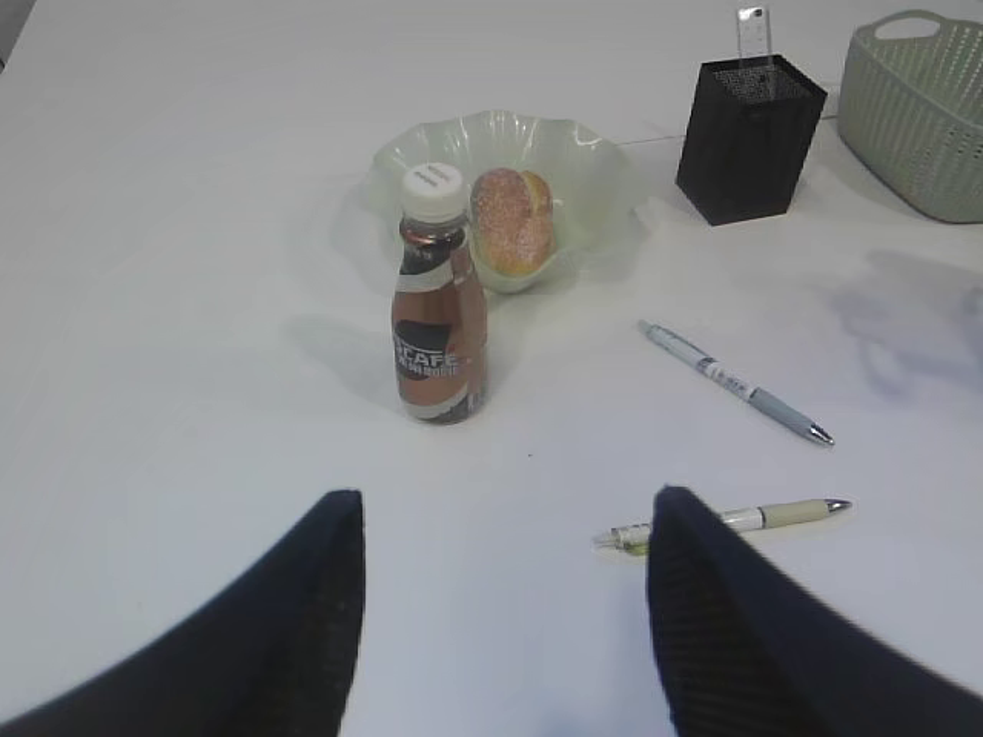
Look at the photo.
Prompt: What is the forward (approach-axis) distance from the jaw tips to the coffee bottle? Use a full sentence.
Response: Depth-wise, along the approach, the coffee bottle lies in front of the fingers by 11.5 in.

Prompt: What's the sideways correction so the jaws line up with the coffee bottle? Use a full sentence.
Response: Taken left-right from the claw, the coffee bottle is located 1.3 in to the left.

